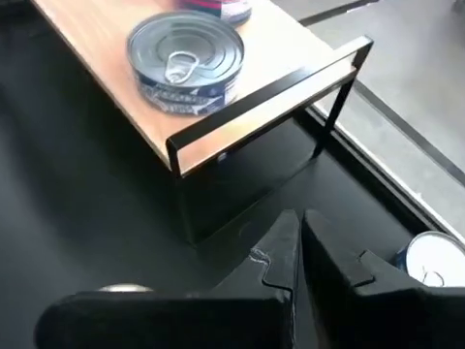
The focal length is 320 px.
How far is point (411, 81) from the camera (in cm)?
190.2
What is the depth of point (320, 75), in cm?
28.2
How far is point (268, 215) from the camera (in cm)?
36.7
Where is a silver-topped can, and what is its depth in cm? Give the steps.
Position in the image: (185, 47)
Edges: (130, 63), (241, 63)
Apparent size = 241 - 130 = 111 px
True size: about 7.6 cm
Distance = focal length * true size / apparent size = 320 * 7.6 / 111 = 21.9 cm
